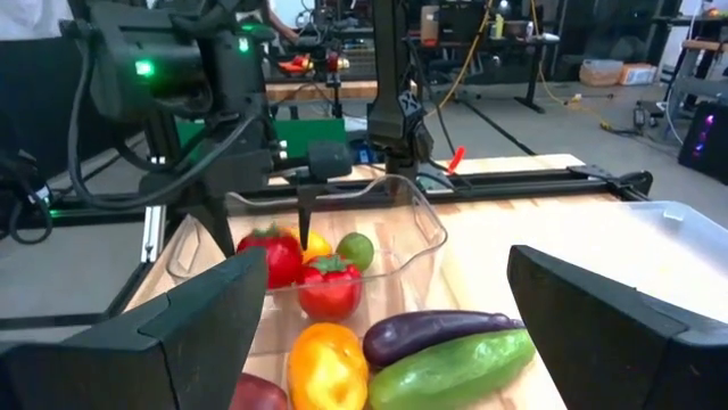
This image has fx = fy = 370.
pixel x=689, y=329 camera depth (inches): 2.4
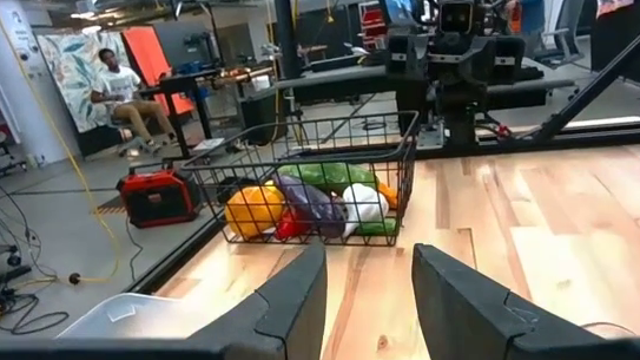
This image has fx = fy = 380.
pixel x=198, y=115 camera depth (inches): 179.3
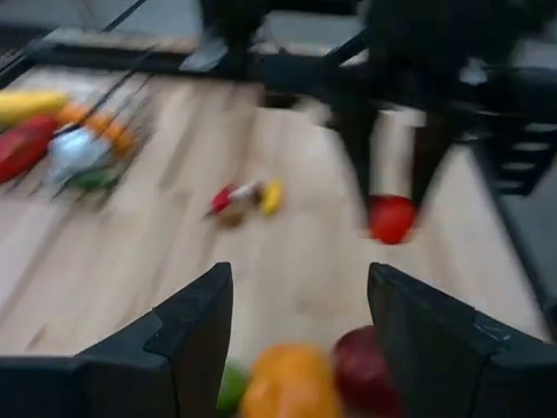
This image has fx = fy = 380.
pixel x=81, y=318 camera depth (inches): 12.8
